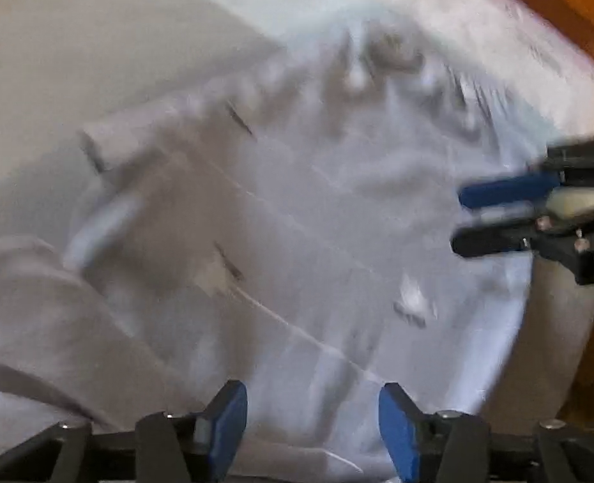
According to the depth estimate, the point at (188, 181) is 21.2 cm from the camera.
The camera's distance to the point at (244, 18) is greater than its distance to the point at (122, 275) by 14.6 cm.
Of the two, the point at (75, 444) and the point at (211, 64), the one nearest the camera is the point at (75, 444).
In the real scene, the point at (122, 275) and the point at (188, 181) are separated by 5.6 cm, point to point.
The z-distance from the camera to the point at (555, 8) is 58.5 cm.
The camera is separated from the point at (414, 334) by 21.1 cm.
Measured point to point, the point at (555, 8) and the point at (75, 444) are 77.4 cm apart.
